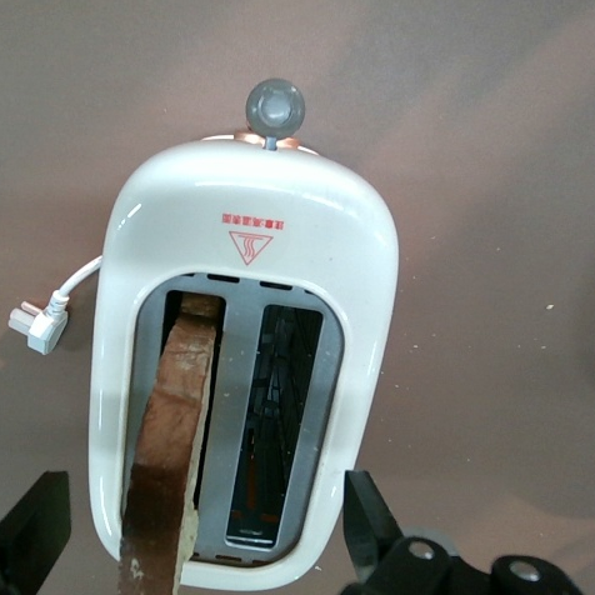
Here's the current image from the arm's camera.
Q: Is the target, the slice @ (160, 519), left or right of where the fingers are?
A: left
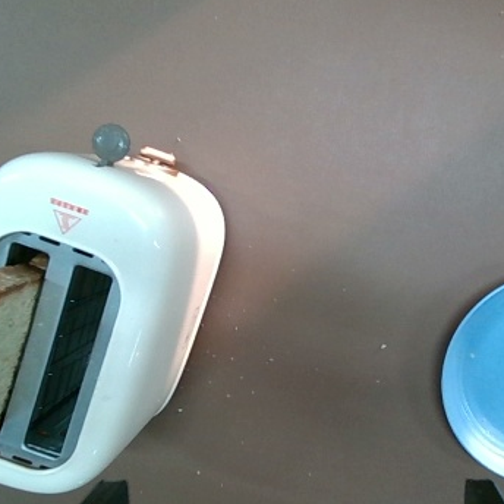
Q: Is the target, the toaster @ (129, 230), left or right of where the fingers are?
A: left
